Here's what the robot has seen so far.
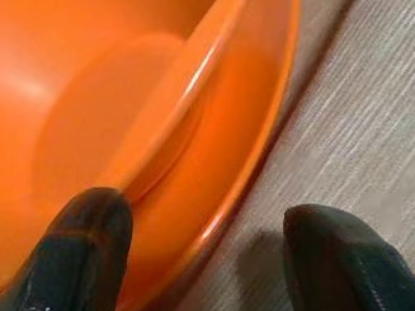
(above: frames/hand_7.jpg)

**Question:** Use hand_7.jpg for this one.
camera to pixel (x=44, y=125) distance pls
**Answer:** 24.4 centimeters

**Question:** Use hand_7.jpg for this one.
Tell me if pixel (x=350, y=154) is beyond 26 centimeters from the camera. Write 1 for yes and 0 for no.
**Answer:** 0

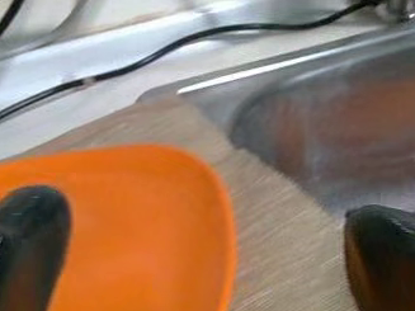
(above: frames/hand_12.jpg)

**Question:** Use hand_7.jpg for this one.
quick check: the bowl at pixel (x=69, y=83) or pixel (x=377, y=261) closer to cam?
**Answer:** Pixel (x=377, y=261)

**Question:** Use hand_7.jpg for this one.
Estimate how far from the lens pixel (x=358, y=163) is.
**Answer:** 12.0 centimeters

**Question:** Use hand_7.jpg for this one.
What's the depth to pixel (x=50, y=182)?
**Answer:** 22.3 centimeters

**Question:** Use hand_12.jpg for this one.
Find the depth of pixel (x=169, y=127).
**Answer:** 34.9 centimeters

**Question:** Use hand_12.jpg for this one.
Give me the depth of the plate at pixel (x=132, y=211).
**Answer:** 27.0 centimeters

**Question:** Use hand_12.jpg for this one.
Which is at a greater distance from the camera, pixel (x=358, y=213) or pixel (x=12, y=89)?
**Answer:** Pixel (x=12, y=89)

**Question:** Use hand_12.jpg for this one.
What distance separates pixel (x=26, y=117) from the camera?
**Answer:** 41.7 centimeters

